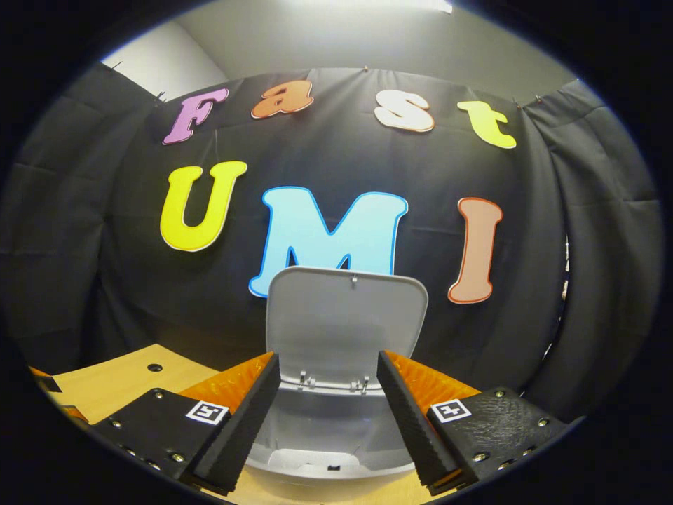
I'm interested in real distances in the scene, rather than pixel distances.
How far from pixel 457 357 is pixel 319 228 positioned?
0.539 metres

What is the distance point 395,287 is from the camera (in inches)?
9.01

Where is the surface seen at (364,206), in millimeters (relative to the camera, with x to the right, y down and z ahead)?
(63, -115, 479)

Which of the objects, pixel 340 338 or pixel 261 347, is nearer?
pixel 340 338

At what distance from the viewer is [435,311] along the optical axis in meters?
0.475

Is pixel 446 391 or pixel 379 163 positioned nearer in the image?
pixel 446 391

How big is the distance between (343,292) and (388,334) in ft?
0.260

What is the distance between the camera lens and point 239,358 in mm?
516

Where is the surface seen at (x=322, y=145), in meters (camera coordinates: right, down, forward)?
(-0.035, -0.314, 0.515)

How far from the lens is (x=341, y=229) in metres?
0.474

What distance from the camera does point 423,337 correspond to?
1.578ft

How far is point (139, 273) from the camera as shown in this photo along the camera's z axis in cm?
52.6

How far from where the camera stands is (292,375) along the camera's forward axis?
25.0 cm

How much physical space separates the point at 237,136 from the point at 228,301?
547 millimetres

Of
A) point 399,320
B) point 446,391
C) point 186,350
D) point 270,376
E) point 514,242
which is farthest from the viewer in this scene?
point 186,350

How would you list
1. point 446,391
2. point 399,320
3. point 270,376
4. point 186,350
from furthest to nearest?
point 186,350, point 399,320, point 270,376, point 446,391

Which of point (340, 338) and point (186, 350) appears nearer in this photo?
point (340, 338)

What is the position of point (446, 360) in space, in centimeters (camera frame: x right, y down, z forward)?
(30.5, 33.2, 48.9)

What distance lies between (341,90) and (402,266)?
2.090ft

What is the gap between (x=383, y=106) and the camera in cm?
51.7

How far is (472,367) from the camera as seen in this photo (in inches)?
19.18

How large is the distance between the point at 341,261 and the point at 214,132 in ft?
2.074

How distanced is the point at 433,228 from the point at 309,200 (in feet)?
0.958
